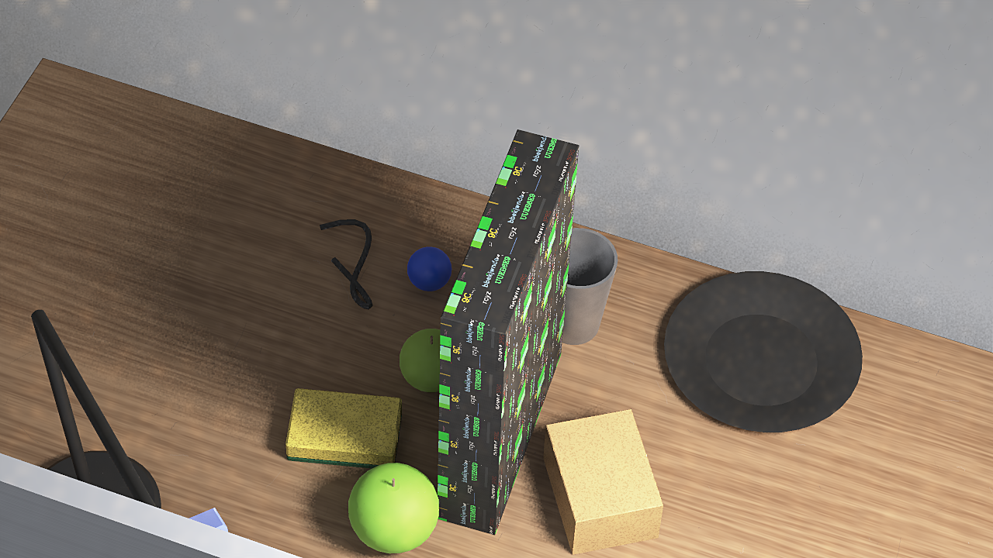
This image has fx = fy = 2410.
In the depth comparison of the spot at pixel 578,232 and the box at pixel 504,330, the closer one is the box at pixel 504,330.
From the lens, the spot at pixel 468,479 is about 2.10 meters away.
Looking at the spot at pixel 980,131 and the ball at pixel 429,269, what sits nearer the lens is the ball at pixel 429,269.
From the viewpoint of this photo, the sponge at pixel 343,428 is 2.19 meters away.
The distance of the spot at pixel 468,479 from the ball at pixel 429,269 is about 0.27 meters.
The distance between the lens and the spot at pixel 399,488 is 2.10 meters.
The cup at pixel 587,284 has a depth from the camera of 2.29 meters.
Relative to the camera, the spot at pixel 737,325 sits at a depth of 2.30 meters.
